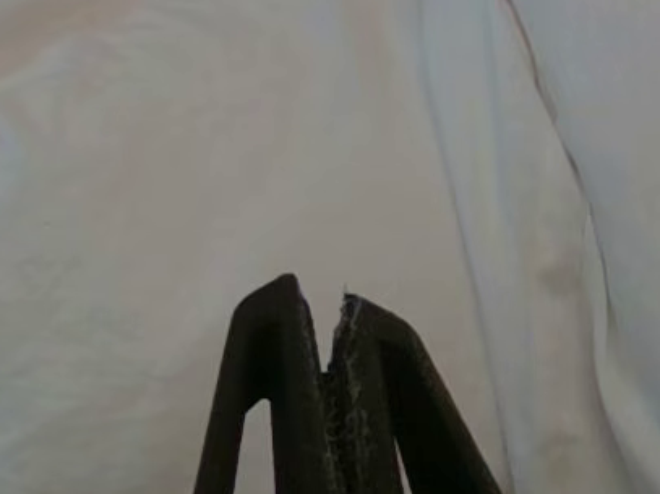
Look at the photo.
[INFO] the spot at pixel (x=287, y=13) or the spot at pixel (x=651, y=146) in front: the spot at pixel (x=651, y=146)
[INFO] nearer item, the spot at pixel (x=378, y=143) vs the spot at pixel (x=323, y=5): the spot at pixel (x=378, y=143)
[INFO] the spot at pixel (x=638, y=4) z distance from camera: 39.9 cm
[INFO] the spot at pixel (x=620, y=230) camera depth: 35.6 cm
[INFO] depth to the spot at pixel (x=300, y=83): 40.9 cm
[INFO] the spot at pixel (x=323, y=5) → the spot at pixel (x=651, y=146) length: 15.2 cm
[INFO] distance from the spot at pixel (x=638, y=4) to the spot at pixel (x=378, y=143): 10.6 cm
